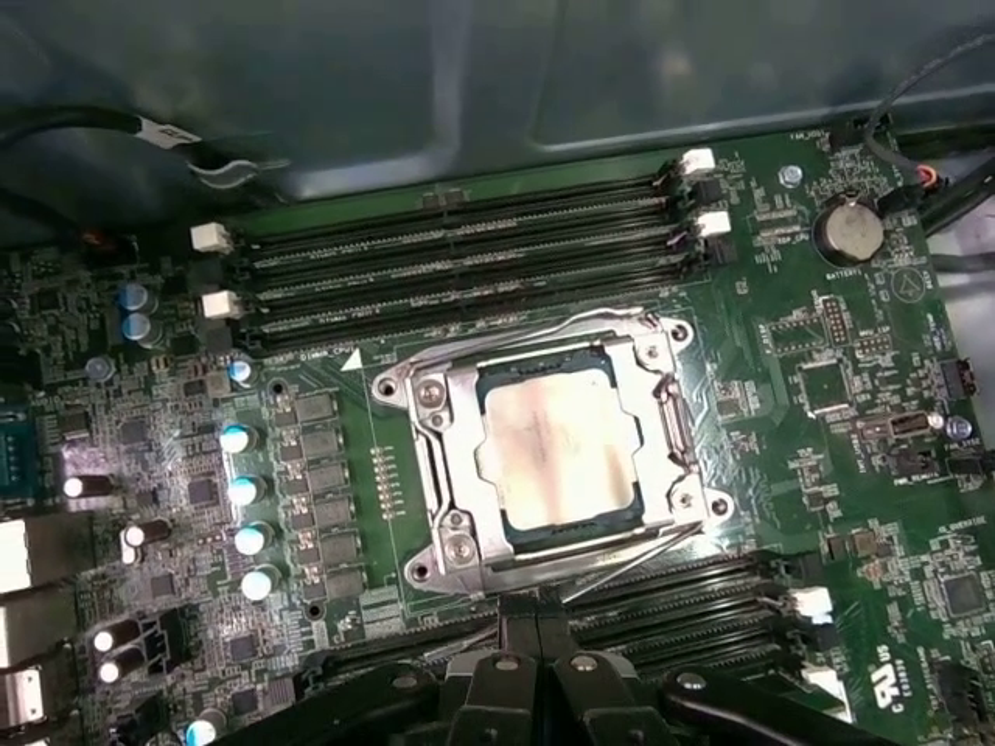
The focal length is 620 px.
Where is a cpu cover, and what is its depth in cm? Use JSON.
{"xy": [446, 465], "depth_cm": 18.2}
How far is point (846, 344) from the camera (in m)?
0.204
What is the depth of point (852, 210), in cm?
20.4
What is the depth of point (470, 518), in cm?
18.2
